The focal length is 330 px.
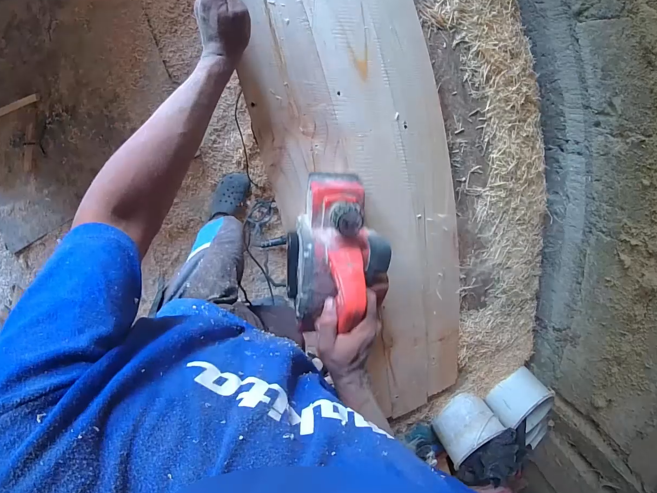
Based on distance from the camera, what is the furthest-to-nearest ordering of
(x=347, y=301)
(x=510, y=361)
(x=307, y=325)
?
(x=510, y=361), (x=307, y=325), (x=347, y=301)

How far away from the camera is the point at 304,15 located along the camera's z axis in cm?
38.8

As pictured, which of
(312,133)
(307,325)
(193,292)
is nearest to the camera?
(312,133)

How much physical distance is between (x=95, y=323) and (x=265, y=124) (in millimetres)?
351

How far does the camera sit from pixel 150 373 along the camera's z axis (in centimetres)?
19.6

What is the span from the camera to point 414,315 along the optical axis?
0.644m

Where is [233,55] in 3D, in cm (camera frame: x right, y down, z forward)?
(-11.2, -23.3, 34.6)

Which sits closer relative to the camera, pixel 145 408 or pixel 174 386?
pixel 145 408

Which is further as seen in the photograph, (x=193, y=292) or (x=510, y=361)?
(x=510, y=361)

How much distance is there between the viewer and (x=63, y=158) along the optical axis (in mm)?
997

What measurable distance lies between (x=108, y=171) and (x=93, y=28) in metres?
1.149

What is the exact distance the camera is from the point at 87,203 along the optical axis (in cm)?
23.7

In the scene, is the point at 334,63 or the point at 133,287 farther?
the point at 334,63

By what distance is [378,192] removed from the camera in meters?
0.522

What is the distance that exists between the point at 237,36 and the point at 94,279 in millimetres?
318

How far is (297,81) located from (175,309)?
0.419m

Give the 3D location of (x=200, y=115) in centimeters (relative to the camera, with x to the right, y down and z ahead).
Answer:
(-14.1, -14.5, 33.0)

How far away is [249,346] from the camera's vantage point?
0.328 m

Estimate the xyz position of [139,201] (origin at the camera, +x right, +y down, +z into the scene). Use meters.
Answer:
(-0.178, -0.040, 0.275)

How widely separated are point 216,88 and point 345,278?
0.280 m

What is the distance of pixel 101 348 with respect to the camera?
17.2 centimetres

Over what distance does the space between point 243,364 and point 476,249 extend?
21.72 inches

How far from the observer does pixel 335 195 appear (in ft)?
1.496
